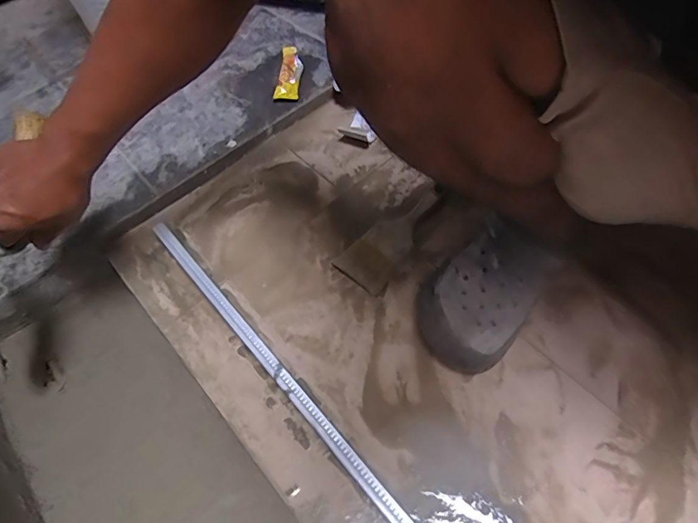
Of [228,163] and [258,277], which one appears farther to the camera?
[228,163]

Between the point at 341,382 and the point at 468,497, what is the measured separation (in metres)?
0.166

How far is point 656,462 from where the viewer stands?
42.4cm

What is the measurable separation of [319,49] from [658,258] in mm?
615

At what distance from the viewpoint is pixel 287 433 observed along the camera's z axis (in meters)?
0.462

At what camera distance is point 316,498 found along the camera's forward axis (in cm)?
42.6

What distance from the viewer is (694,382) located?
1.511ft

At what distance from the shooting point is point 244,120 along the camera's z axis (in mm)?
681

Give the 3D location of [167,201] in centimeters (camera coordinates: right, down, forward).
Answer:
(-26.0, -8.6, 62.3)

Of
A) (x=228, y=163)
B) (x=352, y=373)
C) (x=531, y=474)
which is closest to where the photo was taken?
(x=531, y=474)

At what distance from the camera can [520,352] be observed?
488 millimetres

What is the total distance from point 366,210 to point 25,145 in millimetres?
383

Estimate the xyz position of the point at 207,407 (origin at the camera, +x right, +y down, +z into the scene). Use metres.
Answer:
(-0.170, 0.175, 0.523)

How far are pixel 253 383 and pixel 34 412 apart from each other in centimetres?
28.2

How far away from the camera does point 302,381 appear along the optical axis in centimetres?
49.0

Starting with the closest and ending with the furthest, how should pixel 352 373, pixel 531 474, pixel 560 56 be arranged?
pixel 560 56, pixel 531 474, pixel 352 373

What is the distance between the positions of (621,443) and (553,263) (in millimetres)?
186

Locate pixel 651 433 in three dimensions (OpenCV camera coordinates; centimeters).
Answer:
(29.5, 16.9, 43.8)

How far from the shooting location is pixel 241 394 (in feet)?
1.588

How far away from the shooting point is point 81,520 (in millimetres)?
463

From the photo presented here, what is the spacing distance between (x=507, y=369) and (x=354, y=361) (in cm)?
16.6

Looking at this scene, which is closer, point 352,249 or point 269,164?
point 352,249

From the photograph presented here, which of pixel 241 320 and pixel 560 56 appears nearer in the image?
pixel 560 56
